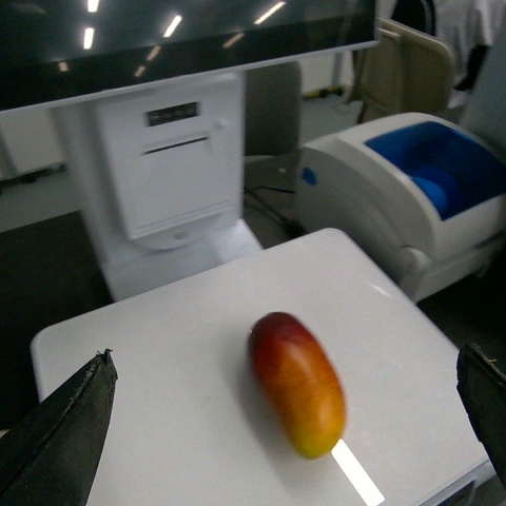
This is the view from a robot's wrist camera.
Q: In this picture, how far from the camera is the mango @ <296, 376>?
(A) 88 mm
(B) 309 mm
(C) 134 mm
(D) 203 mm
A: (B) 309 mm
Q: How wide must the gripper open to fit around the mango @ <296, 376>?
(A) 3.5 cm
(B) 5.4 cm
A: (B) 5.4 cm
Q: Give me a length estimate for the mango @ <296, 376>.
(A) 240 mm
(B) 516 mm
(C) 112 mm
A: (C) 112 mm
